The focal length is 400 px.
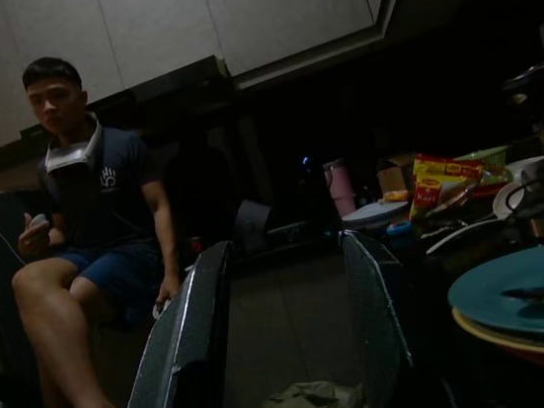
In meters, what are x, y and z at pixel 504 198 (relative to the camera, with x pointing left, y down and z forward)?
(-0.462, -0.013, 0.809)

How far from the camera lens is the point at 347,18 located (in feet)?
4.179

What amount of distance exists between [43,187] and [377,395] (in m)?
1.448

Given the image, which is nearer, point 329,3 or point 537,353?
point 537,353

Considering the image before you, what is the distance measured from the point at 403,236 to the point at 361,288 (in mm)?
860

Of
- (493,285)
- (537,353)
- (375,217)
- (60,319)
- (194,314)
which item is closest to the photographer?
(194,314)

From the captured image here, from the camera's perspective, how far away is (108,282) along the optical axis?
115.6 centimetres

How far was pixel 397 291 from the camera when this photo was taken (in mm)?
79

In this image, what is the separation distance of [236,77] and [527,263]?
1.134 meters

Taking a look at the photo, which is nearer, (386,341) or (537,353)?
(386,341)

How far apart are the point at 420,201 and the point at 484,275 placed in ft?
2.096

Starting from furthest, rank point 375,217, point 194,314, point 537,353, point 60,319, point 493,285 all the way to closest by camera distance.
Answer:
1. point 375,217
2. point 60,319
3. point 493,285
4. point 537,353
5. point 194,314

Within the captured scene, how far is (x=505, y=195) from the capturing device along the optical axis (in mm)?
810

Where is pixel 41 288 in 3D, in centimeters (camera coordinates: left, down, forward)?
(57.8, 21.3, 98.5)

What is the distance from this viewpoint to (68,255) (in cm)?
121.1

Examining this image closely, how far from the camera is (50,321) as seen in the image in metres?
0.959

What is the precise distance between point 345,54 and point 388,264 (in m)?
1.392

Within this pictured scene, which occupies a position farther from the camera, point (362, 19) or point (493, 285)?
point (362, 19)

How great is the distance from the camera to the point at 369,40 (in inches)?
51.57

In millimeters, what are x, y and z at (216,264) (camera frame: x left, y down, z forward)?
(13, 13, 90)

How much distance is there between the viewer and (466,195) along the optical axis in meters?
0.980

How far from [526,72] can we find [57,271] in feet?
3.718

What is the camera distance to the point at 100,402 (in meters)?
0.911
